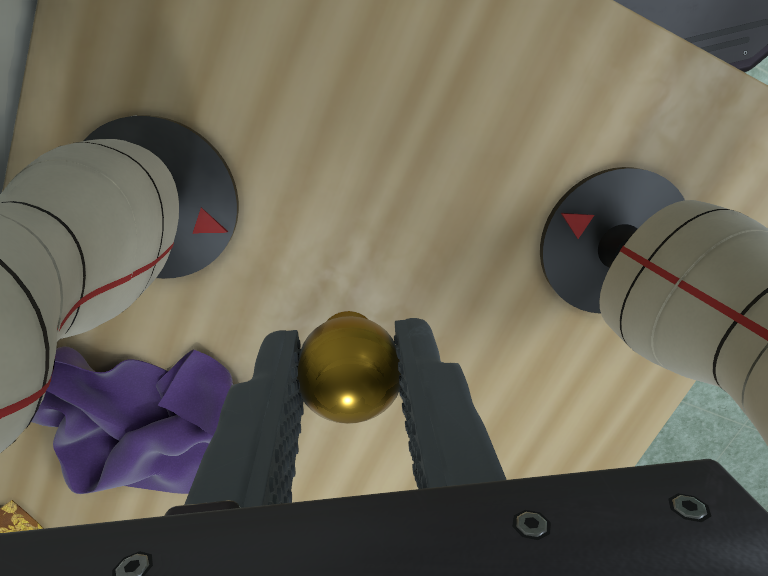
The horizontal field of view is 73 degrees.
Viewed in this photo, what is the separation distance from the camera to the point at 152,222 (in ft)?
1.098

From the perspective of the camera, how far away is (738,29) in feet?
3.051

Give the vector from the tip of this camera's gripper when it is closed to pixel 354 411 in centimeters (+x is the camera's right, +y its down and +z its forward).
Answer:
(0.3, 1.3, -2.1)

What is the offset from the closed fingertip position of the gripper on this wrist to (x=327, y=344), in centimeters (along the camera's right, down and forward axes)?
(-0.5, -0.5, -2.1)

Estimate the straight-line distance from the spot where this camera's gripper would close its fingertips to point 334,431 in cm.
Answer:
43.0

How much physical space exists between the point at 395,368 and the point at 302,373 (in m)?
0.026

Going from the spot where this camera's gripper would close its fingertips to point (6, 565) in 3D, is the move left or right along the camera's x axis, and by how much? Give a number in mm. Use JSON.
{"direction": "left", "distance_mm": 38}

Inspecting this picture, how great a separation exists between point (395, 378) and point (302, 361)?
0.086 ft

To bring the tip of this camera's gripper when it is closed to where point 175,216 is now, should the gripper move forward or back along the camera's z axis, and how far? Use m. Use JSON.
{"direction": "forward", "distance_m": 0.216}

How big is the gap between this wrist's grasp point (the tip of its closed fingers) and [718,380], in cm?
26.7

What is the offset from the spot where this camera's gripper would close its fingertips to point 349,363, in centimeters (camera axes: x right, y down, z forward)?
(0.2, 0.0, -2.4)

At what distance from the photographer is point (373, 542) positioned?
2.60 inches

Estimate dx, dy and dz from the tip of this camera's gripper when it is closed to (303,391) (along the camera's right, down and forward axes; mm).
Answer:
(-12, 9, -17)

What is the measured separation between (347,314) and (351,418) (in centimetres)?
3.8

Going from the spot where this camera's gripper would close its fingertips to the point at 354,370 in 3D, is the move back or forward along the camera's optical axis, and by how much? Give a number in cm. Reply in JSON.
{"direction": "back", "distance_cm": 2.4}

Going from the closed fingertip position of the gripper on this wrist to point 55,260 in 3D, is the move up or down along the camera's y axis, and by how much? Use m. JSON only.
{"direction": "up", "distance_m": 0.033}

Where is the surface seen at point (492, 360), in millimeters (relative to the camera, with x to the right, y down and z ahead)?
(114, 76, 547)

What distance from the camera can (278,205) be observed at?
1.561ft

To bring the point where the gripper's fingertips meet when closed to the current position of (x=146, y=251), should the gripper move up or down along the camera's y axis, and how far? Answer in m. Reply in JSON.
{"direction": "up", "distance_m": 0.044}

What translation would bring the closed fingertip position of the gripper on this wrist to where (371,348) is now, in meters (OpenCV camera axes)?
(0.007, -0.004, -0.020)
